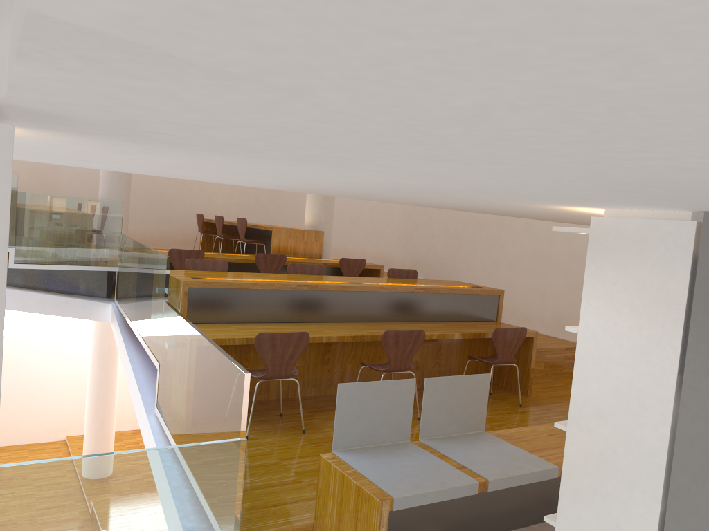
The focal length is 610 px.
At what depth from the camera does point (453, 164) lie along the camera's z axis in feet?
3.57

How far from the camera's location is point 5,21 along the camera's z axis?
2.54ft

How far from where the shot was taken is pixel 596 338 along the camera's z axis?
6.38 ft

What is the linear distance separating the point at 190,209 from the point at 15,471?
30.9 feet

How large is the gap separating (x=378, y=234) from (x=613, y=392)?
8769mm

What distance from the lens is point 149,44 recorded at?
0.46 metres

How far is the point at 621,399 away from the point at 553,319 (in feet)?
18.5

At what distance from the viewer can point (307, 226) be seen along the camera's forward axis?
9.06 meters

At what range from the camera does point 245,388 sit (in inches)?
104

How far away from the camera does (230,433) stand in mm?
2717

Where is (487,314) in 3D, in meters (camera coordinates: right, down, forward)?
(1.30, 0.48, 5.99)

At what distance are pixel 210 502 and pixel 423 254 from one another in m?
7.26

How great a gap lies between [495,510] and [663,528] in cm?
186

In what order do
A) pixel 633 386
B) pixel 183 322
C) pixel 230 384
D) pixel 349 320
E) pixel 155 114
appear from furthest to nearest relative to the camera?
pixel 349 320
pixel 183 322
pixel 230 384
pixel 633 386
pixel 155 114

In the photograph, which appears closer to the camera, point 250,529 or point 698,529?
point 698,529

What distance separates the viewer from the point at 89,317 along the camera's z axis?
7023mm

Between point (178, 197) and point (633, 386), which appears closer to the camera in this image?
point (633, 386)

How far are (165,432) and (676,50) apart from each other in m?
4.13

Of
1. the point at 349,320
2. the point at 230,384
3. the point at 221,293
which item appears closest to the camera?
the point at 230,384

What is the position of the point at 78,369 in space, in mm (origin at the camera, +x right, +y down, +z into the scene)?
(-4721, 1783, 10507)

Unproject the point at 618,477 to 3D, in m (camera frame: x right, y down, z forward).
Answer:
(0.80, 0.64, 1.86)

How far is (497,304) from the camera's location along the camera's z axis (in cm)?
605
